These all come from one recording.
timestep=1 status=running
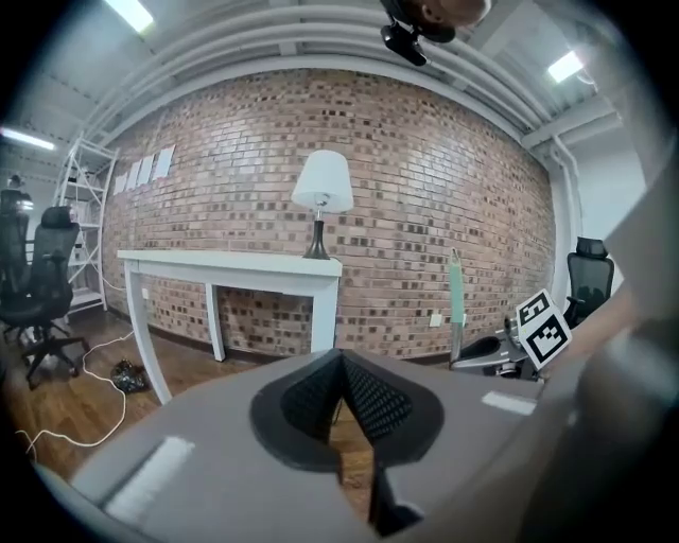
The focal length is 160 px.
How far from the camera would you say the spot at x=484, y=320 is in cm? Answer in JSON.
{"answer_cm": 108.0}

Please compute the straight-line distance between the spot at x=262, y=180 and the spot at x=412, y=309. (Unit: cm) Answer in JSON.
{"answer_cm": 127.0}

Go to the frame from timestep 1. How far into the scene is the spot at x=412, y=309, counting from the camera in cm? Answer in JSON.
{"answer_cm": 100.5}

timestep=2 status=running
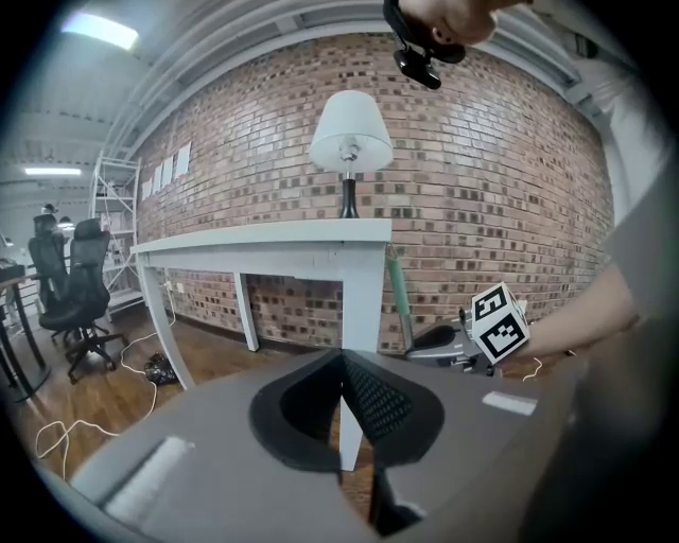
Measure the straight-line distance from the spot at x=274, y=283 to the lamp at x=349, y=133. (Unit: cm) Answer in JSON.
{"answer_cm": 83.2}

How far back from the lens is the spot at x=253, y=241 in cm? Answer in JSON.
{"answer_cm": 18.6}

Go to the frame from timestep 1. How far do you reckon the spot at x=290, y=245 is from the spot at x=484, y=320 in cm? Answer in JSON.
{"answer_cm": 166.1}

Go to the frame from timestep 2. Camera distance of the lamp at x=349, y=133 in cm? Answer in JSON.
{"answer_cm": 26.0}

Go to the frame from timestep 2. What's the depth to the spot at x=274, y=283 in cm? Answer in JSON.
{"answer_cm": 89.9}

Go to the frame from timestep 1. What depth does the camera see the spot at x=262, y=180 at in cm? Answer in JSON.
{"answer_cm": 86.0}

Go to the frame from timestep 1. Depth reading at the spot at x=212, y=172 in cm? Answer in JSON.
{"answer_cm": 82.2}

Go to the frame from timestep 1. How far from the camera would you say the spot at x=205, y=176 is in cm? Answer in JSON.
{"answer_cm": 82.0}

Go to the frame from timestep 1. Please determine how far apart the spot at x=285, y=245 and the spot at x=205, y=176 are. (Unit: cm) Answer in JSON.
{"answer_cm": 80.3}

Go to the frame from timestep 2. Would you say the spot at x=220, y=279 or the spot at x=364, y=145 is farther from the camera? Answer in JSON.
{"answer": "spot at x=220, y=279"}

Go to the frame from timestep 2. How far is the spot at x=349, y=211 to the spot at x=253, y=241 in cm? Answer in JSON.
{"answer_cm": 26.8}

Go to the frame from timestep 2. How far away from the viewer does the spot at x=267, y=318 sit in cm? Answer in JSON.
{"answer_cm": 95.8}

